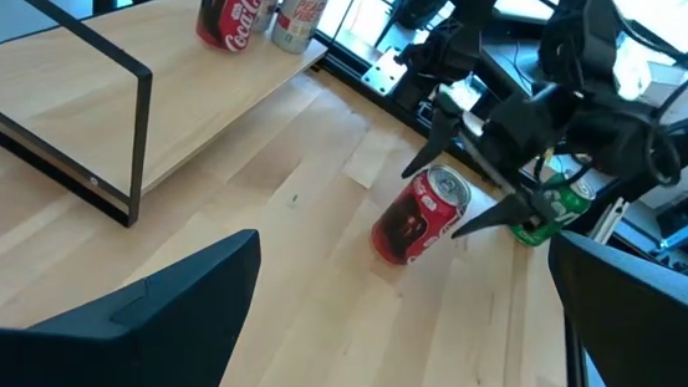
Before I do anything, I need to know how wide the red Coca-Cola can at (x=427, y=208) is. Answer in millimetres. 60 mm
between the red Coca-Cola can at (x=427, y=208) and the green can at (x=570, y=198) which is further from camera the green can
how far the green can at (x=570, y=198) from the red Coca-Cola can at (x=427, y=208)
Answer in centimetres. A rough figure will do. 26 cm
